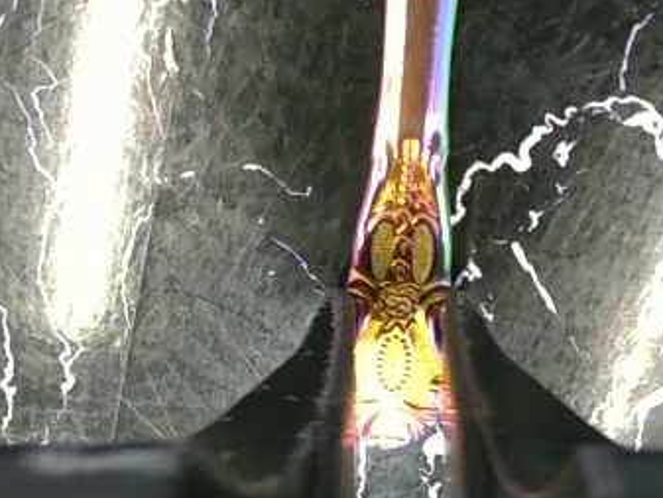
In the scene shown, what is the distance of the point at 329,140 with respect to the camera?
141mm

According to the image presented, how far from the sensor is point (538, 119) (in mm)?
134

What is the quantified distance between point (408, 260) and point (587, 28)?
0.166 ft

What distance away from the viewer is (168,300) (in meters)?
0.159

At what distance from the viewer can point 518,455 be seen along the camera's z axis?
74 mm

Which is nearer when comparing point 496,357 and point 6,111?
point 496,357

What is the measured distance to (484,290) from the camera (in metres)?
0.150

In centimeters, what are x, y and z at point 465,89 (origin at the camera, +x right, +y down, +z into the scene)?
(2.4, -2.8, 13.3)

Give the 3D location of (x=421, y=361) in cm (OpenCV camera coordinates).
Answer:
(1.7, 2.0, 14.0)

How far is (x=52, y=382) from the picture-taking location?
6.71 inches

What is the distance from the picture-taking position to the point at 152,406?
170 mm

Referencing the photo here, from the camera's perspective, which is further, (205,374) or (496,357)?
(205,374)

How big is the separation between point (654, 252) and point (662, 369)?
0.026m

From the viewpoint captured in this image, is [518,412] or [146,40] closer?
[518,412]

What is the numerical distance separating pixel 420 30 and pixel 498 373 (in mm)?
58

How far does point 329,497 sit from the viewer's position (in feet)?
0.284

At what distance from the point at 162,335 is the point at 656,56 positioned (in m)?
0.109

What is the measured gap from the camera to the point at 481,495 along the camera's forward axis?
72mm

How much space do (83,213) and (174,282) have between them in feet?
0.071

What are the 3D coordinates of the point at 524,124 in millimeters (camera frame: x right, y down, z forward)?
(35, -22, 135)

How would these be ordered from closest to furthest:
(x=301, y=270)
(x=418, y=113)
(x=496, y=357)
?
(x=496, y=357)
(x=418, y=113)
(x=301, y=270)

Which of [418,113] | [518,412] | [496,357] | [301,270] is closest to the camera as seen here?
[518,412]

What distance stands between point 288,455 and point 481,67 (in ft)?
0.264
